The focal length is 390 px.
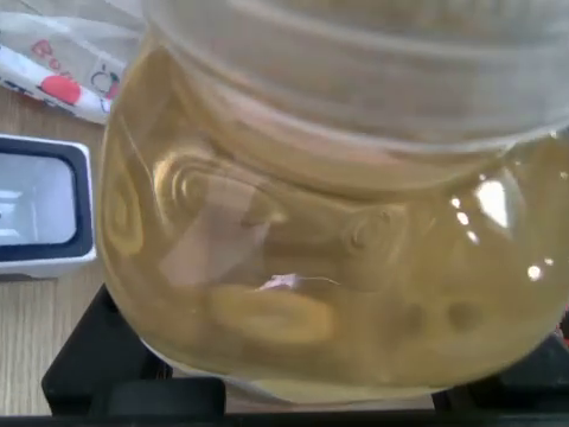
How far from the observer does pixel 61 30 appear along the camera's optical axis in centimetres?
35.0

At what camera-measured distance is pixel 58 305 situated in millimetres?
302

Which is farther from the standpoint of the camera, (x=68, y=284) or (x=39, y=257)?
(x=68, y=284)

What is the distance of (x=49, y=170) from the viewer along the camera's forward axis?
0.258 meters

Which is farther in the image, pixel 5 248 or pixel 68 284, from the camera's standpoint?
pixel 68 284

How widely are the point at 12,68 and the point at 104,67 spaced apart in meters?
0.152

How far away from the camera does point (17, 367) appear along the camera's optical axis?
26.8 centimetres

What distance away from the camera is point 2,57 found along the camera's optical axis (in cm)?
24.6

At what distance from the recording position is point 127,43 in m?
0.415

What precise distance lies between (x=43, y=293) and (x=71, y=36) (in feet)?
0.812

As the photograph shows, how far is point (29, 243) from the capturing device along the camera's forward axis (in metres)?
0.236

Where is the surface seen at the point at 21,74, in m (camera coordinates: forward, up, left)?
(0.254, 0.097, 0.183)

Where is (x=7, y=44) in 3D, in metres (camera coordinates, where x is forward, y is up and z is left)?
(0.310, 0.145, 0.237)

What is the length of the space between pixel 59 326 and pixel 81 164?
0.441 feet

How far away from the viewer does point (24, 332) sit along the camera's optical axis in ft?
0.907

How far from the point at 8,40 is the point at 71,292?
0.730ft
